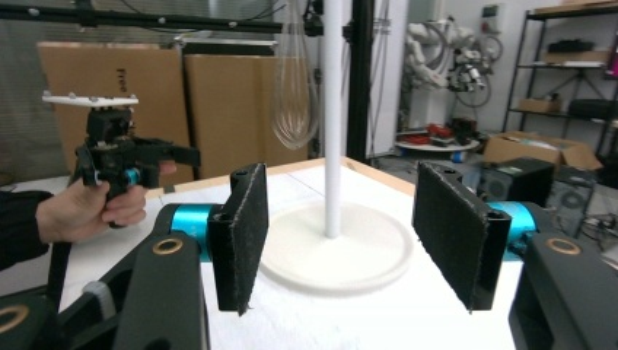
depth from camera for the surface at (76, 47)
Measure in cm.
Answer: 161 cm
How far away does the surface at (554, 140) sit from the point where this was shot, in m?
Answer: 2.37 m
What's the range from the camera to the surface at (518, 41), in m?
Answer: 2.88 m
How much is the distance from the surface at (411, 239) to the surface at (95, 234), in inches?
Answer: 16 in
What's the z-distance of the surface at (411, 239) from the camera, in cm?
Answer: 39 cm
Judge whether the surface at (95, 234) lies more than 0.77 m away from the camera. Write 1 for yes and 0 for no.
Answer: 0
